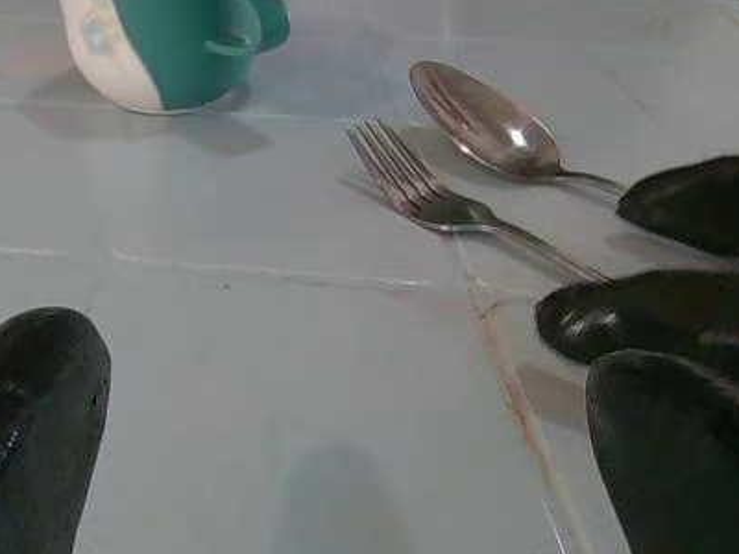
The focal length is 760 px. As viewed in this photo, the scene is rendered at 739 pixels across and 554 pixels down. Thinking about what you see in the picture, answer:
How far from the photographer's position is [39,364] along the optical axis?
79 mm

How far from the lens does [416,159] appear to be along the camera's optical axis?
0.26 meters

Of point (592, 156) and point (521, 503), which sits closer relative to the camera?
point (521, 503)

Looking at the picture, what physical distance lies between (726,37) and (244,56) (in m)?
0.28

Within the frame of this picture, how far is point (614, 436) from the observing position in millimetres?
97

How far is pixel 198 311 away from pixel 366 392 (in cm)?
5.2

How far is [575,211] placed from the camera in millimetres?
248

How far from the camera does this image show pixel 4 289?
19.6cm

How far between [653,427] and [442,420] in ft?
0.28

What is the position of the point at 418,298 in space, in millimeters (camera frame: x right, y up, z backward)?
(13, -6, -206)

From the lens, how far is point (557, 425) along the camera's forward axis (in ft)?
0.56

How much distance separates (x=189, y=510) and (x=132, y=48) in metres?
0.18

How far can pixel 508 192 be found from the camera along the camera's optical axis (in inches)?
10.09

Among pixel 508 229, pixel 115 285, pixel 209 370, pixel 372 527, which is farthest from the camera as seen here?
pixel 508 229

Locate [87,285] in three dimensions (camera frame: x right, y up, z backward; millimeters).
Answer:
(-78, -2, -200)

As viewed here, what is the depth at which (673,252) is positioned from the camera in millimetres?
232

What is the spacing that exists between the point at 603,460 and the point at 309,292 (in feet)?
0.38

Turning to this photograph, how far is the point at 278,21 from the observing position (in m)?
0.26

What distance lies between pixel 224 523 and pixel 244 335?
58mm

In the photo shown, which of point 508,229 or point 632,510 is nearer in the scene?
point 632,510

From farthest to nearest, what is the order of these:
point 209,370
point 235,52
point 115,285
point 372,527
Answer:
point 235,52
point 115,285
point 209,370
point 372,527

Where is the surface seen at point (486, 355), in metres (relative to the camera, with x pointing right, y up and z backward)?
(0.029, -0.020, -0.188)

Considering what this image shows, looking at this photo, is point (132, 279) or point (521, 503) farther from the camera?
point (132, 279)
